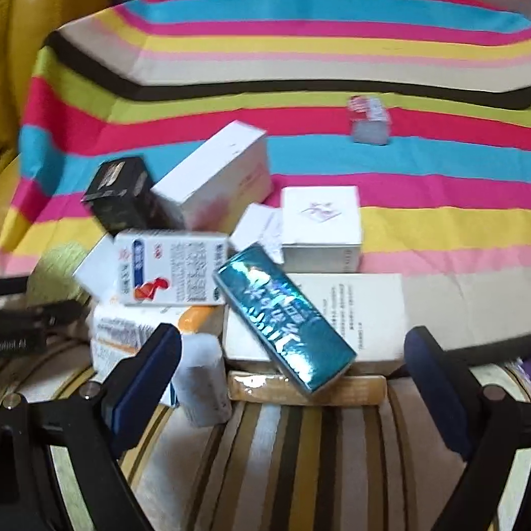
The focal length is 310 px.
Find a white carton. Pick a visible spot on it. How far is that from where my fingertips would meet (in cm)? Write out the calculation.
Where the fingertips would meet: at (295, 327), depth ≈ 12.9 cm
White carton: at (321, 239), depth ≈ 15.1 cm
Ahead = object depth - fingertip depth = 15.1 - 12.9 = 2.2 cm
Right of the fingertips ≈ 1.3 cm
Down from the fingertips ≈ -3.8 cm
Total distance = √(ahead² + right² + down²) = √(2.2² + 1.3² + (-3.8)²) = 4.6 cm
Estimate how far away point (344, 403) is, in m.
0.143
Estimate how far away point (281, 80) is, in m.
0.407
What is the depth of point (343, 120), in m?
0.339
